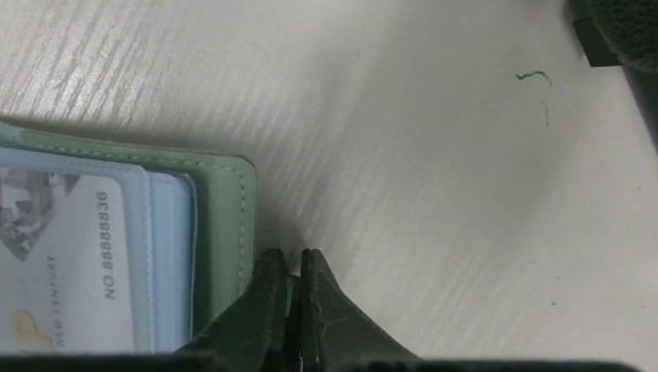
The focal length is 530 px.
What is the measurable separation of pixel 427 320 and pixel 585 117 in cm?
7.7

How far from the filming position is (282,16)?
0.141 meters

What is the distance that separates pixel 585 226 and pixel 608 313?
1.24 inches

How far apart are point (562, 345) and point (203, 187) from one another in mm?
127

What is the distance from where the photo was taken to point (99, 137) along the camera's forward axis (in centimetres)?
13.9

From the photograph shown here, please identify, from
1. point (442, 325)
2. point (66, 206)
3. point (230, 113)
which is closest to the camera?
point (66, 206)

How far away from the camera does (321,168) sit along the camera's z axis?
150 millimetres

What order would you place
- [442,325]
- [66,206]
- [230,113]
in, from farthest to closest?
[442,325] > [230,113] > [66,206]

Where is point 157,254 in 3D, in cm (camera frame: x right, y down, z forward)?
(-3.8, 1.5, 11.4)

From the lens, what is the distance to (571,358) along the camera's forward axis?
17.5 cm

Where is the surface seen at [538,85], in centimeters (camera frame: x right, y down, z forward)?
(6.0, -2.9, 15.5)

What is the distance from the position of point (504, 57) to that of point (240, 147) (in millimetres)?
79

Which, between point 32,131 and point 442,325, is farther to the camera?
point 442,325

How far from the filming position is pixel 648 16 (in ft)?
0.315

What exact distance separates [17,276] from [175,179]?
48 mm

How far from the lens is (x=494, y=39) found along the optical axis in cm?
15.1

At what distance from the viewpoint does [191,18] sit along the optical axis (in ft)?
0.451

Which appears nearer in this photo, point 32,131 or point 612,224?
point 32,131

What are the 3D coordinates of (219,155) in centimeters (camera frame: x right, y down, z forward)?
(-2.9, -0.8, 13.8)

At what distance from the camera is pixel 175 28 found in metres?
0.137

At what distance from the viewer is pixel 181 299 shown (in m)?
0.119

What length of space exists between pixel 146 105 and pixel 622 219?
5.77 inches

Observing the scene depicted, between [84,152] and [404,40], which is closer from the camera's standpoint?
[84,152]
